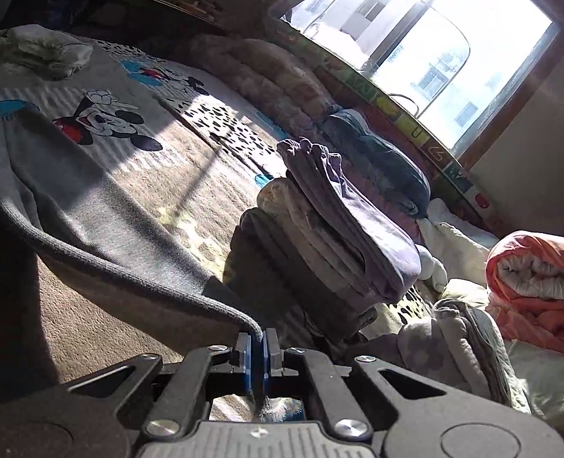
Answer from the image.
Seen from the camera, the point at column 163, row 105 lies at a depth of 70.4 centimeters.
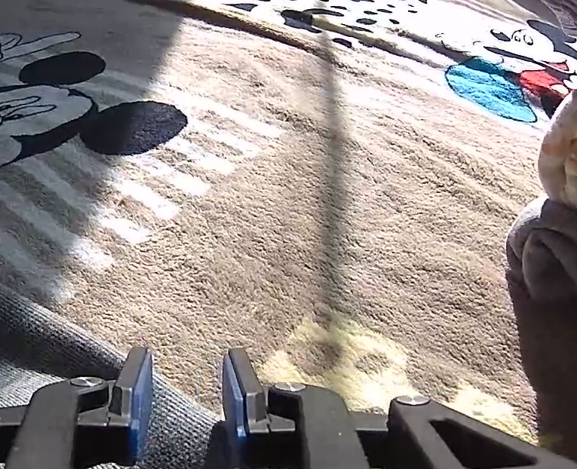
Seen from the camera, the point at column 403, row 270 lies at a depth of 26.2 centimeters.
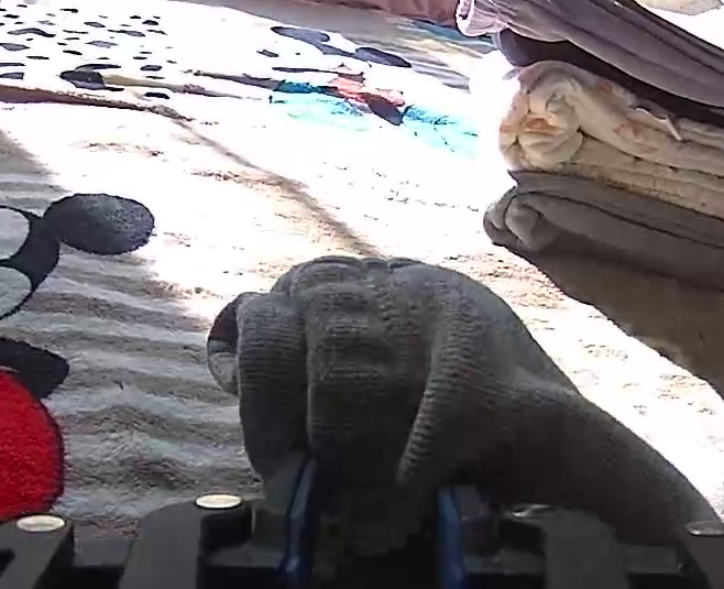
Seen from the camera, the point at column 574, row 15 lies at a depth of 42.1 centimeters.
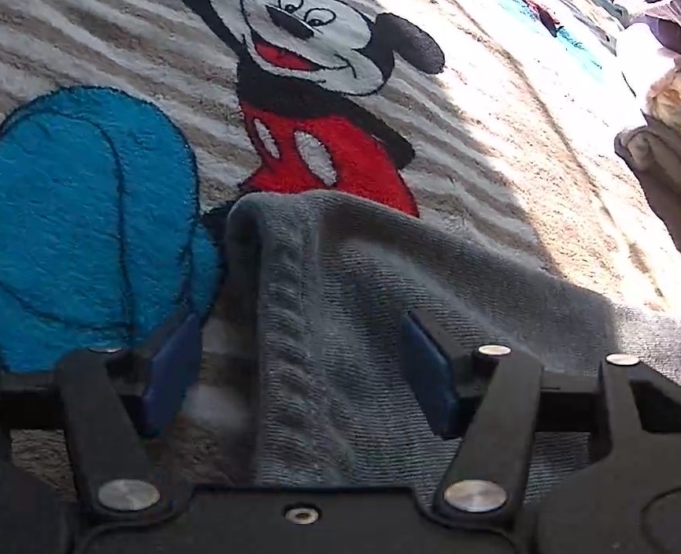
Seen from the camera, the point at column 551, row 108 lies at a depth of 42.2 centimeters.
